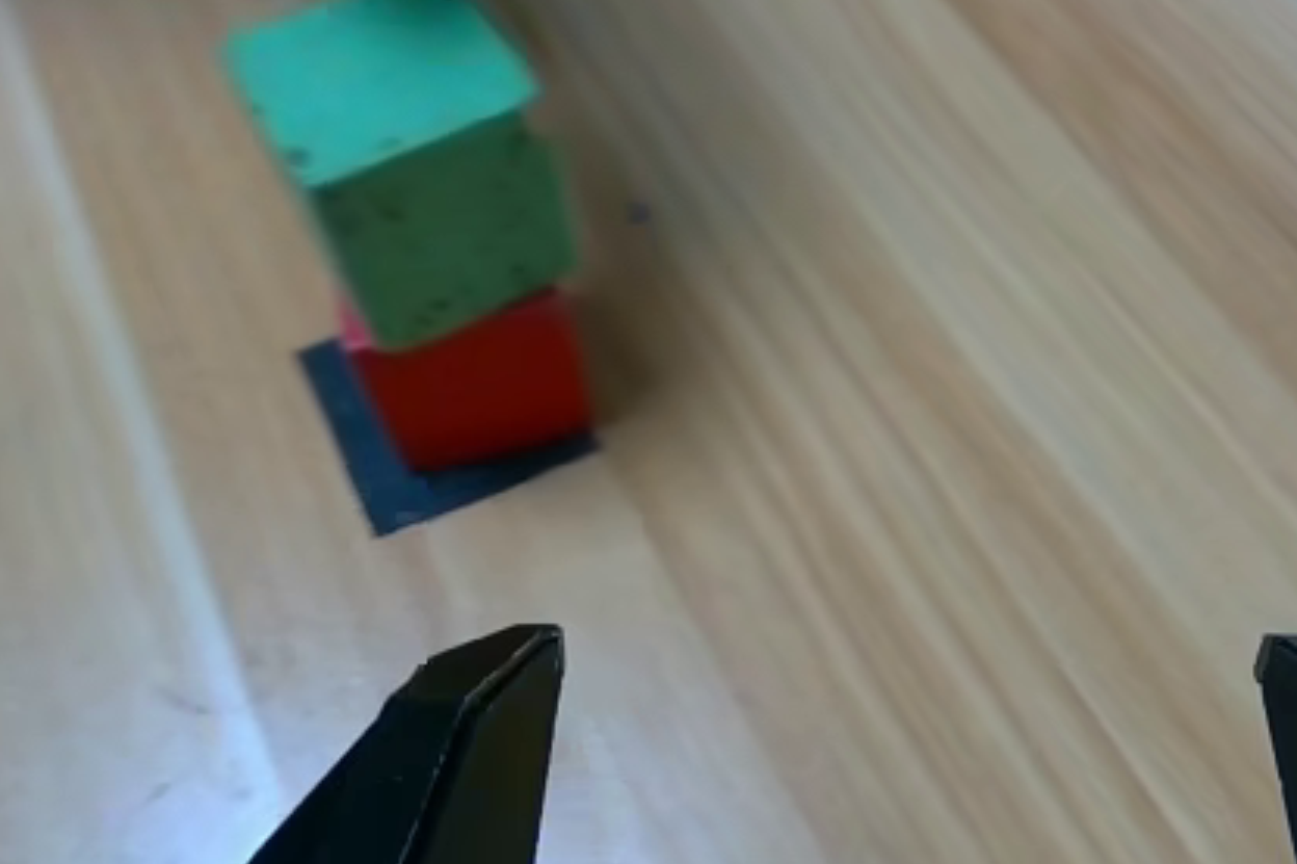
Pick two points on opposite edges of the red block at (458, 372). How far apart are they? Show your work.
Real size: about 3.9 cm
Edge pixels: (365, 390), (577, 351)
Apparent size = sqrt((577 - 365)^2 + (390 - 351)^2) = 216 px
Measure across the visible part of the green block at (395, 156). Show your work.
Real size: about 3.9 cm
Edge pixels: (305, 202), (537, 86)
Apparent size = sqrt((537 - 305)^2 + (202 - 86)^2) = 259 px
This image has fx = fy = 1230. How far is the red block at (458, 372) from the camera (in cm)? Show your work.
Distance = focal length * real size / apparent size = 1230 * 3.9 / 216 = 22.2 cm
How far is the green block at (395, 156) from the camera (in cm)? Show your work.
Distance = focal length * real size / apparent size = 1230 * 3.9 / 259 = 18.5 cm
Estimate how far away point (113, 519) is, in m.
0.243
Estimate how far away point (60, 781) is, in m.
0.217
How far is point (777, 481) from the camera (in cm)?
24.8
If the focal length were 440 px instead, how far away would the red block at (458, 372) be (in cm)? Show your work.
Distance = focal length * real size / apparent size = 440 * 3.9 / 216 = 7.9 cm
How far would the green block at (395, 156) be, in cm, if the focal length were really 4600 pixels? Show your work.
Distance = focal length * real size / apparent size = 4600 * 3.9 / 259 = 69.3 cm
